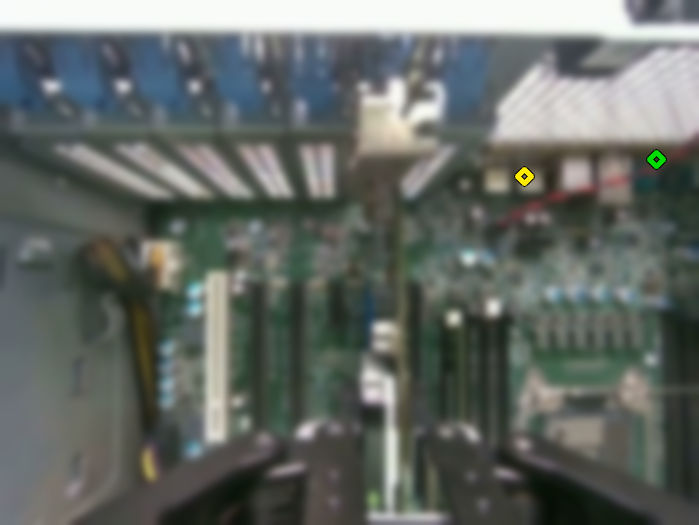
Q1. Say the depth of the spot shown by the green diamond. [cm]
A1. 22.1 cm.

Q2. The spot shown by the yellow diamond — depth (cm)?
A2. 22.4 cm.

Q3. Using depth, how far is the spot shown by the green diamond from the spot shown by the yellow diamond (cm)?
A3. 6.9 cm.

